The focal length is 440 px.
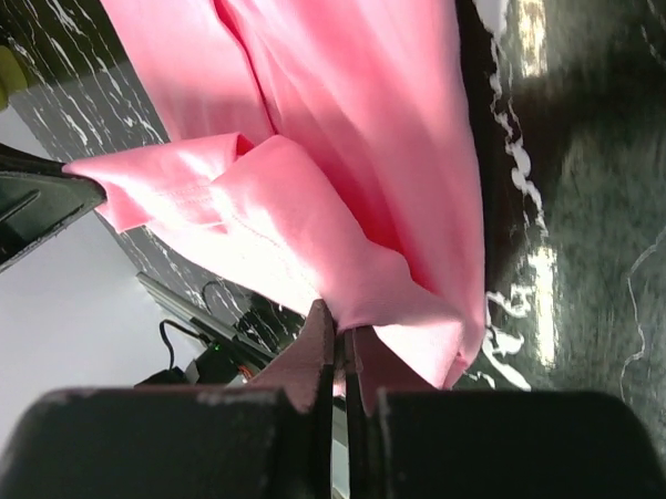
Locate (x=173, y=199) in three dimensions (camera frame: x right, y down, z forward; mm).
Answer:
(-81, -25, 222)

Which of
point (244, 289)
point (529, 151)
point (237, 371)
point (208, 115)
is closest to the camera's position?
point (529, 151)

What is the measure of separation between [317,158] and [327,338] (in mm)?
107

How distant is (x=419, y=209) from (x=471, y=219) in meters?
0.02

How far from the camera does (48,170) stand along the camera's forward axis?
0.820 ft

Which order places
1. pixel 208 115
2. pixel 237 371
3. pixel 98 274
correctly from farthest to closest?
pixel 98 274 > pixel 237 371 > pixel 208 115

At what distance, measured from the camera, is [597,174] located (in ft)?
0.42

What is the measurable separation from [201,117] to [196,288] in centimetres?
37.4

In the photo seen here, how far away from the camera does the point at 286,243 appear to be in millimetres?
148

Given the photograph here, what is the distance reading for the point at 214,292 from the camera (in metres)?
0.53

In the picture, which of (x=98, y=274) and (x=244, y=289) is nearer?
(x=244, y=289)

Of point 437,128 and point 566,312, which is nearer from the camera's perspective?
point 437,128

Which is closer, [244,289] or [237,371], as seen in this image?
[244,289]

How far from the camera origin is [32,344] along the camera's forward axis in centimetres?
76.5

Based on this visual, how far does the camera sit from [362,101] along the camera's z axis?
154 mm

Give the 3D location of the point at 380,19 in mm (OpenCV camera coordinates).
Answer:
(15, -71, 133)

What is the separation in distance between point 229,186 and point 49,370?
83.0 cm

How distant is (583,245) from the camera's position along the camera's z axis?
0.482 feet

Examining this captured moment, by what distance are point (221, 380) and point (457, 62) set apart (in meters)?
0.60

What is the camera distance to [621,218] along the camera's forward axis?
13.2cm

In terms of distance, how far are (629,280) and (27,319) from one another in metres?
0.88

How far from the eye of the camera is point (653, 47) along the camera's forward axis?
0.10 m

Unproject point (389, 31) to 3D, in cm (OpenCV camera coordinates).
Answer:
(1.7, -6.7, 13.3)
